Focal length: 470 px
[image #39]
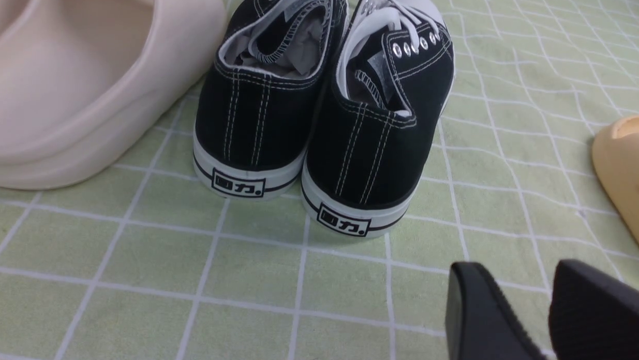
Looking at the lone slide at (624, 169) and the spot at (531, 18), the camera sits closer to the lone slide at (624, 169).
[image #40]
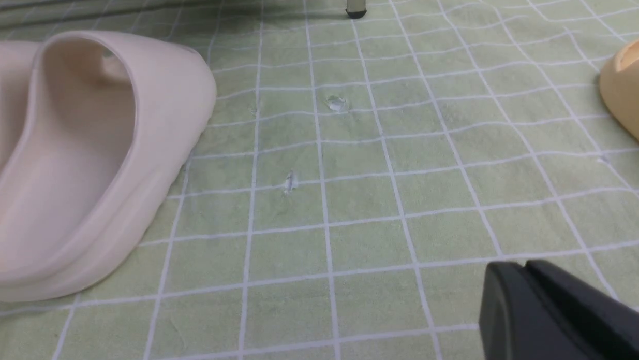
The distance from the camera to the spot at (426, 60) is 17.6 in.
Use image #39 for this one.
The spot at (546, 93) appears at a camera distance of 18.3 in.
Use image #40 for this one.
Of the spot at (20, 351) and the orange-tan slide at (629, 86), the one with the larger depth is the orange-tan slide at (629, 86).
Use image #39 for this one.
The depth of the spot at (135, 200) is 10.6 in.
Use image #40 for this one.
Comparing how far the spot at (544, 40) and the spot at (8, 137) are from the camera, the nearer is the spot at (8, 137).
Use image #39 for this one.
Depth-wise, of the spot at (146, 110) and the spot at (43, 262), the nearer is the spot at (43, 262).
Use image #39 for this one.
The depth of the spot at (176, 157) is 11.8 in.
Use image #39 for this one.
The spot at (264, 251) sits 10.2 in from the camera.
